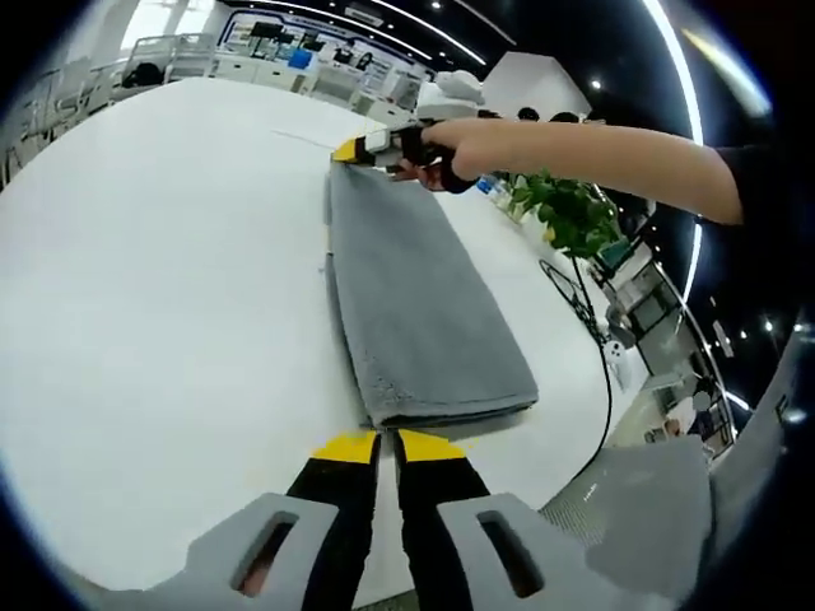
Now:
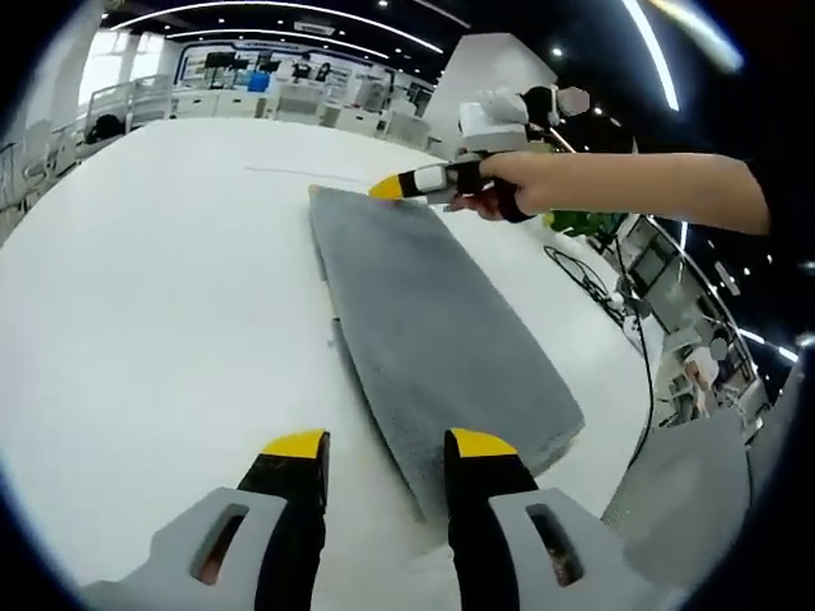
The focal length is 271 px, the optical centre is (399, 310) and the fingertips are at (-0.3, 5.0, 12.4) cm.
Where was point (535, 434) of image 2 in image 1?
[490, 392]
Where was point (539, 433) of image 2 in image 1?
[493, 391]
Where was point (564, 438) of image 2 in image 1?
[517, 400]
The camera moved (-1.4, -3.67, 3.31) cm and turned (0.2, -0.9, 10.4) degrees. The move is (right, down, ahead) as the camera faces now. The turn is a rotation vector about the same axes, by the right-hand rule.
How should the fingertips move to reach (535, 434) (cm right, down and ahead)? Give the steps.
Same point in image 1: (490, 392)
Lens distortion: too large to triangulate
Depth by eye ≈ 15.5 cm
Right of the camera ≈ 9.4 cm
Down from the camera ≈ 8.6 cm
From the fingertips = (right, down, depth) - fingertips = (9.4, 8.6, 15.5) - (-0.3, 5.0, 12.4) = (9.7, 3.6, 3.1) cm
Between the fingers? no
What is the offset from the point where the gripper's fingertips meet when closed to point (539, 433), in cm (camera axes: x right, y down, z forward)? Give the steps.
Same point in image 1: (493, 391)
Lens distortion: too large to triangulate
Depth by eye ≈ 15.6 cm
Right of the camera ≈ 9.7 cm
Down from the camera ≈ 8.6 cm
From the fingertips = (right, down, depth) - fingertips = (9.7, 8.6, 15.6) - (-0.3, 5.0, 12.4) = (10.0, 3.6, 3.2) cm
Between the fingers? no
